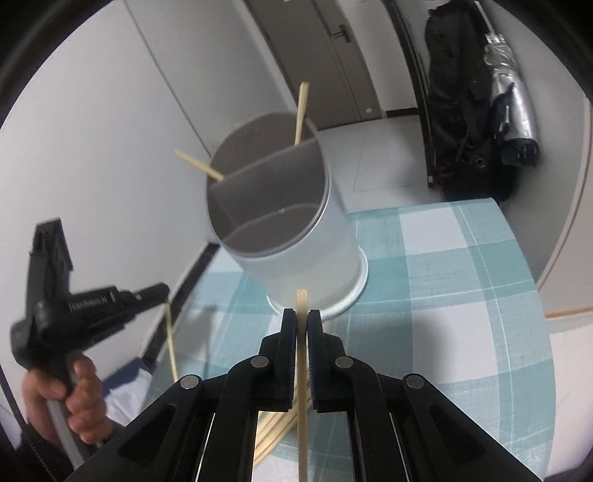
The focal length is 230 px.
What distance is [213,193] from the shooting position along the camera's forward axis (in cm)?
18.8

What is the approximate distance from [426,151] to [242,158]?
0.908 m

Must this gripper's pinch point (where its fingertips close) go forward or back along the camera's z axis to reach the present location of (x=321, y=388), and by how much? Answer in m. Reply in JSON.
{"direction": "back", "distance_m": 0.059}

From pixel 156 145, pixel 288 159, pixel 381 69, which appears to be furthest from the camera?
pixel 381 69

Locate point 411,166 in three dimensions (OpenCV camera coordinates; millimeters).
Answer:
(612, -509, 1109)

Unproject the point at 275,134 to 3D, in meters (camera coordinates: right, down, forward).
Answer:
(-0.024, -0.111, 0.187)

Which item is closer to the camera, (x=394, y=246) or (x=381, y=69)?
(x=394, y=246)

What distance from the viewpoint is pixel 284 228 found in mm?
162

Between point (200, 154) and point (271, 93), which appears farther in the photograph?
point (271, 93)

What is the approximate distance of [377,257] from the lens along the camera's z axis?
9.70 inches

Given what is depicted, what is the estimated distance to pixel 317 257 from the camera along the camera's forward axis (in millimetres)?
165

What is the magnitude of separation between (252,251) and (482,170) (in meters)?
0.384

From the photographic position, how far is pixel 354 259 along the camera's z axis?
200mm

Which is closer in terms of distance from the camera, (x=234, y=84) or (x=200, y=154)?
(x=200, y=154)

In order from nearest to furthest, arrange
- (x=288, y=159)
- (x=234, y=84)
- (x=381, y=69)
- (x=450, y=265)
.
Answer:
1. (x=288, y=159)
2. (x=450, y=265)
3. (x=234, y=84)
4. (x=381, y=69)

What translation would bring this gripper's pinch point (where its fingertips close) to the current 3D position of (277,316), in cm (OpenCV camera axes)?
(-2.8, 2.8, 11.2)

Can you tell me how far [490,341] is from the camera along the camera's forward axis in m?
0.132

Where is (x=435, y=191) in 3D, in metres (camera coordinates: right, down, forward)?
(0.608, -0.298, 0.891)

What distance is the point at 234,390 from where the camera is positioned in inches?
2.38

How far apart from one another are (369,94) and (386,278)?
2.295 m

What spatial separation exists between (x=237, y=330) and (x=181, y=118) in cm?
125.9

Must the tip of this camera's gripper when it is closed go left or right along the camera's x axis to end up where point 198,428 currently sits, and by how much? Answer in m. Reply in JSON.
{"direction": "left", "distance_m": 0.034}

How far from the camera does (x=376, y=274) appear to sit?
23.1 centimetres

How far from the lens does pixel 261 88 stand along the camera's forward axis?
5.329 feet

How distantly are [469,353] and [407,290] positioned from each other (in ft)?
0.288

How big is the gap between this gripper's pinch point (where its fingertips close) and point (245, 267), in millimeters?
75

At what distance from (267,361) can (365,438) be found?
0.045 m
